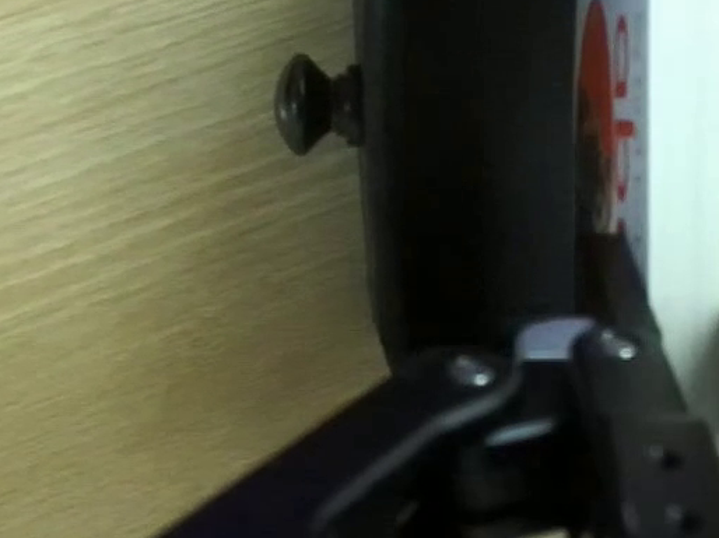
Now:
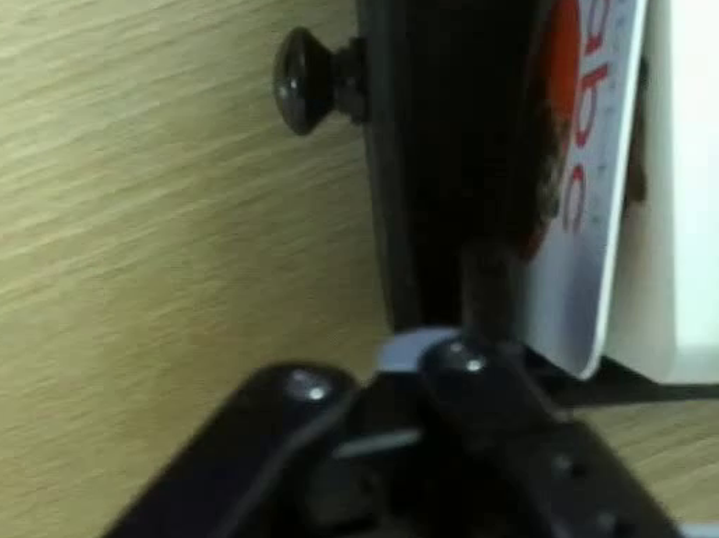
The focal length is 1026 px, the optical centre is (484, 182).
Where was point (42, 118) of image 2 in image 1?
[54, 150]
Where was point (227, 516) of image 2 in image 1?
on the gripper
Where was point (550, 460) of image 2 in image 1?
on the gripper
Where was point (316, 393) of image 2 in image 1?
on the gripper
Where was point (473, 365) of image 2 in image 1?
on the gripper
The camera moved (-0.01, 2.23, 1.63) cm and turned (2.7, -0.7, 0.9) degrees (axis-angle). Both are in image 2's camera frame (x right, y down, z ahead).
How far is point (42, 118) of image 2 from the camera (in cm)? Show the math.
In image 1: (54, 150)
Lens distortion: small
Without the rotation = (54, 150) rotated by (-2.7, 0.7, -0.9) degrees = (69, 205)
Disparity in y = 205 - 118 = 87 px
Pixels from centre = 205 - 182 = 23 px
Depth = (focal length * move down - pixels from centre * move ahead) / disparity = (1026 * 2.23 - 23 * 1.63) / 87 = (2287.98 - 37.49) / 87 = 2250.49 / 87 = 25.9 cm
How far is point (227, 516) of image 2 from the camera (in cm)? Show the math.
In image 1: it moves with the camera, so can't triangulate
Depth by eye ≈ 9.5 cm
